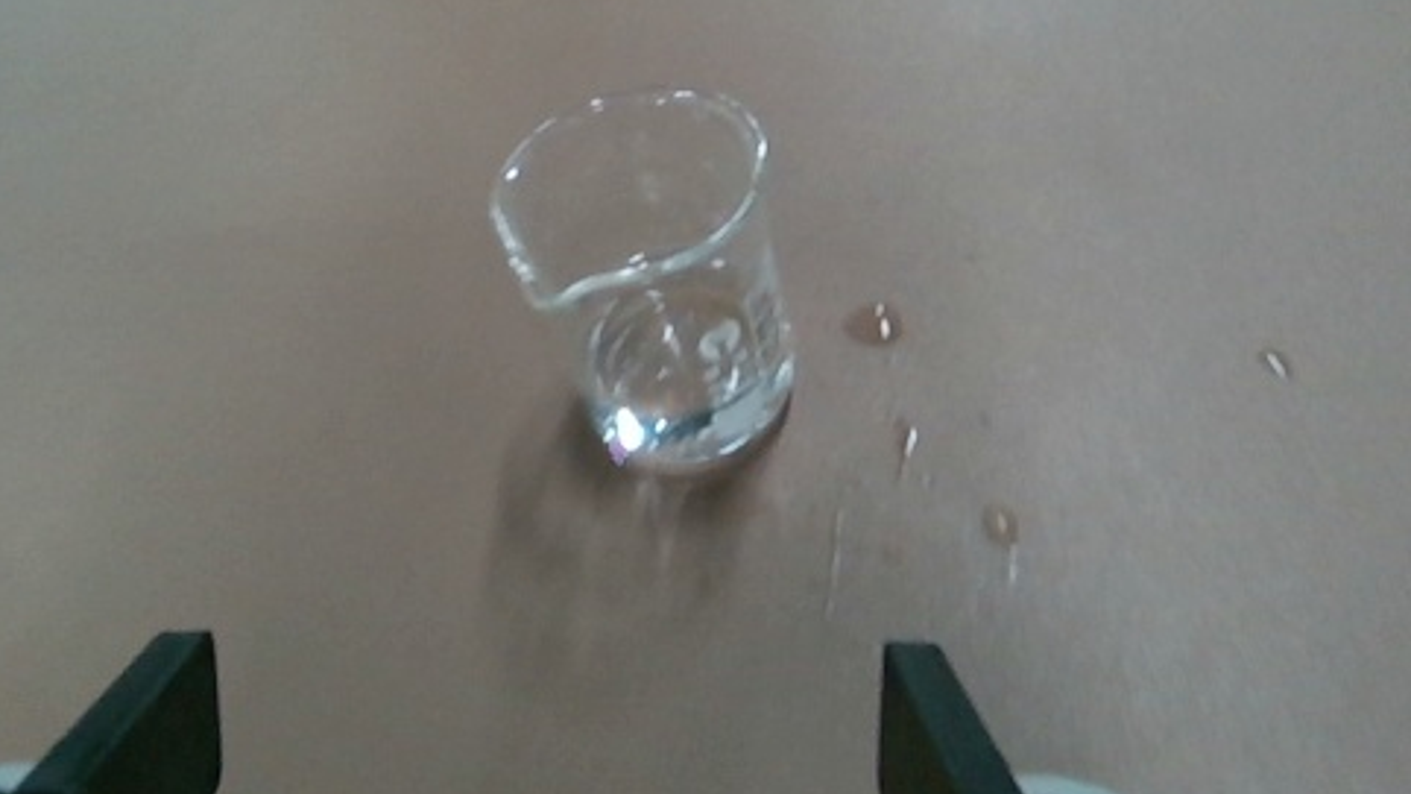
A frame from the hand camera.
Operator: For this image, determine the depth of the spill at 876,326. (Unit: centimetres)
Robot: 23.4 centimetres
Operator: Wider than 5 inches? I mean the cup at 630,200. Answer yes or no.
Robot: No
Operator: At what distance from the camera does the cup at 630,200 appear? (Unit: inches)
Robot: 10.9 inches
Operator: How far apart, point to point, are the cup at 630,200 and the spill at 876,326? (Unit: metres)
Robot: 0.072 metres
